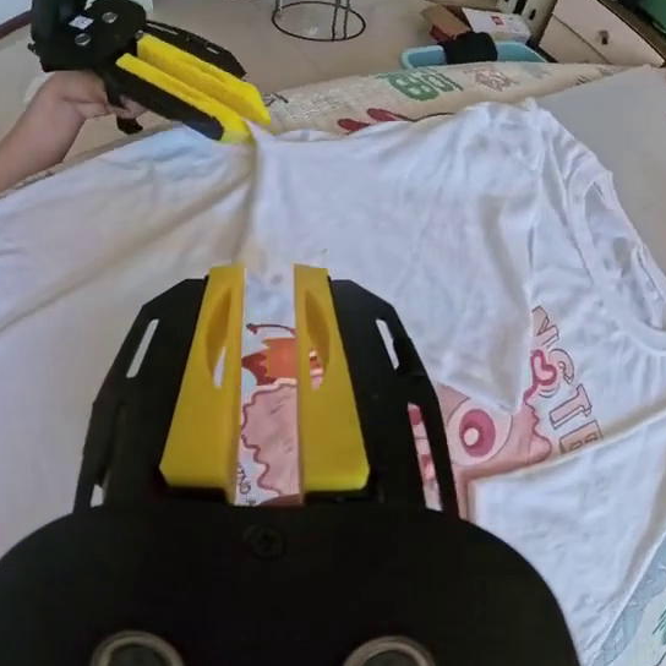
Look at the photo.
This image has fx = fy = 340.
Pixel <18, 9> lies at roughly 82.1 cm from the camera.
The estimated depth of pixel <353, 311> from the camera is 10.0 cm.
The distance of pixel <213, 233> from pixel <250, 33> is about 143.7 cm.
